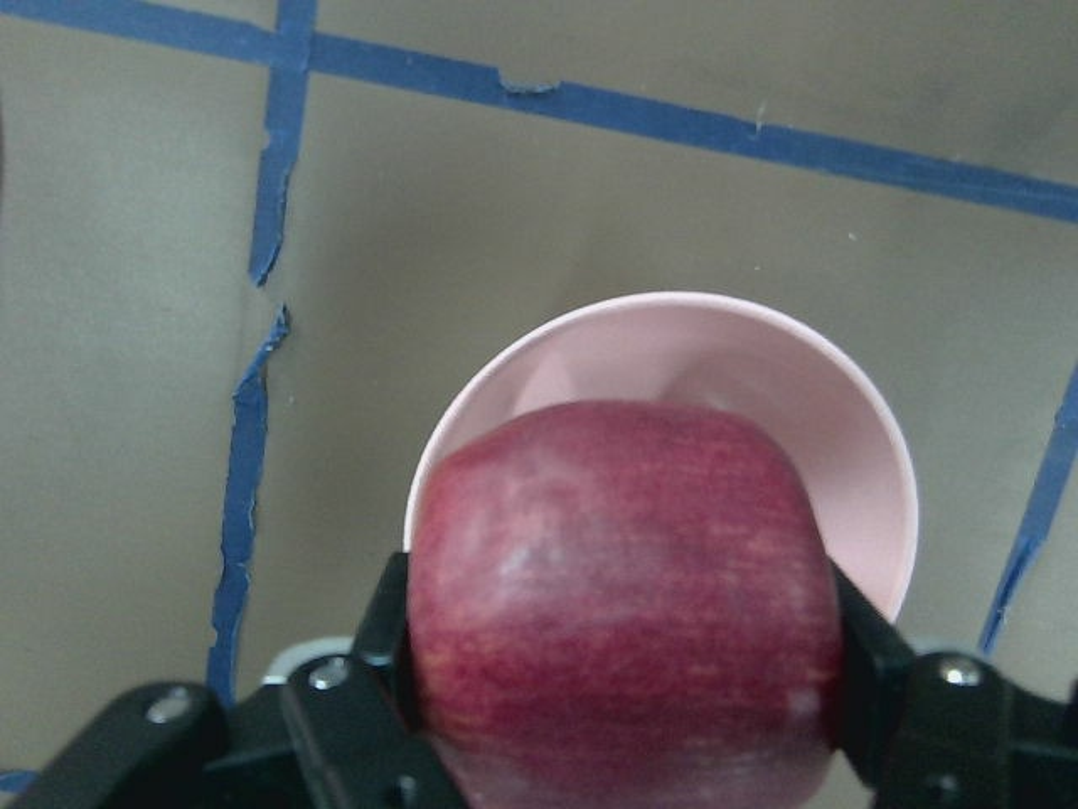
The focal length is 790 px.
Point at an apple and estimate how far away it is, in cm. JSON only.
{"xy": [624, 607], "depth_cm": 11.9}
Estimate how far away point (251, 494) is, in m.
0.234
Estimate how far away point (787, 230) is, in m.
0.223
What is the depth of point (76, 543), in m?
0.235
